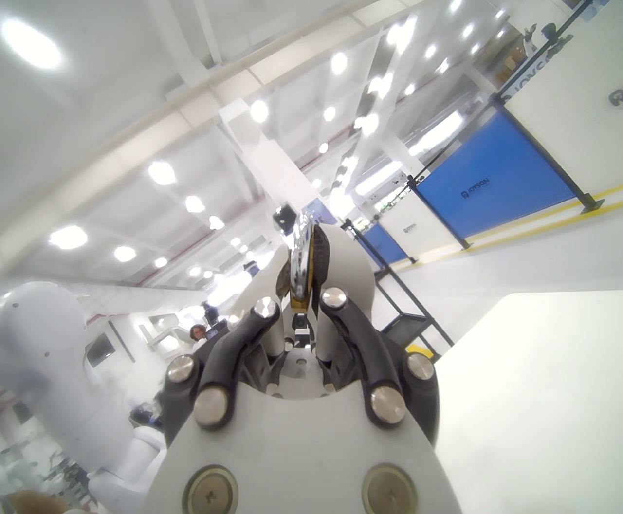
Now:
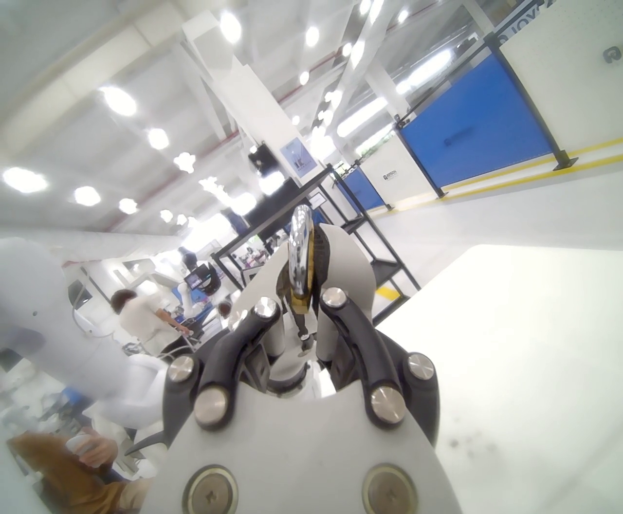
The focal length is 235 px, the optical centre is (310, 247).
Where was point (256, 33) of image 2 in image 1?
[281, 114]
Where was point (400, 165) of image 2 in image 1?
[419, 218]
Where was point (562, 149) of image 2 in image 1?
[586, 192]
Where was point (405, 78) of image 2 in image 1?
[417, 142]
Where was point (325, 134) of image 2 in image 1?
[345, 193]
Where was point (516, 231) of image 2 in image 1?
[553, 279]
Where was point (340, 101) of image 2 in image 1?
[357, 166]
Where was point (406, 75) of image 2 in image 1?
[417, 139]
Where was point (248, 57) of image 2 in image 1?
[274, 133]
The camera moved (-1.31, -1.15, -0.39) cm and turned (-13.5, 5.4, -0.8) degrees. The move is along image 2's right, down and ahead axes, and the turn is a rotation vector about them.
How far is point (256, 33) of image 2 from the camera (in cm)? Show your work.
Same point in image 1: (281, 114)
Lens distortion: too large to triangulate
Depth by eye ≈ 340.5 cm
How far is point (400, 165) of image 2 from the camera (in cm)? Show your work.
Same point in image 1: (419, 218)
Lens distortion: small
With the camera's turn undone = (419, 218) rotated by (13.5, -5.4, 0.8) degrees = (399, 163)
Shift in y = 163 - 165 = -2 px, too small to triangulate
Depth by eye ≈ 342.0 cm
